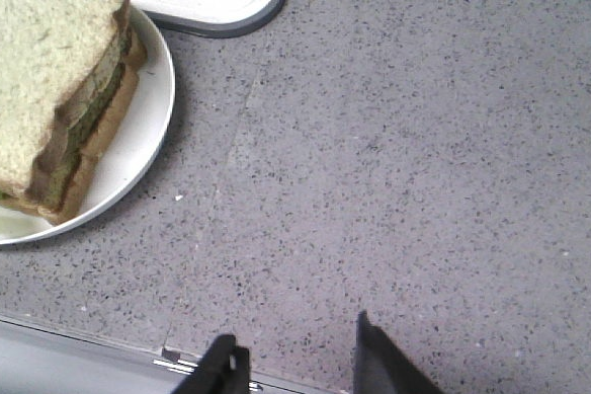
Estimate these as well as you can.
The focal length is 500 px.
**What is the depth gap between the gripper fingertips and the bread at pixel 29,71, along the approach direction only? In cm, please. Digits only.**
18.9

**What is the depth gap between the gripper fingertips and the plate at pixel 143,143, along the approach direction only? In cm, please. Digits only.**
19.2

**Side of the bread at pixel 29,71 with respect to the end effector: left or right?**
left

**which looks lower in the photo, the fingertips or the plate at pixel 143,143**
the fingertips

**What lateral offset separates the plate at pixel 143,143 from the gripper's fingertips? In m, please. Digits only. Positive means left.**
+0.090

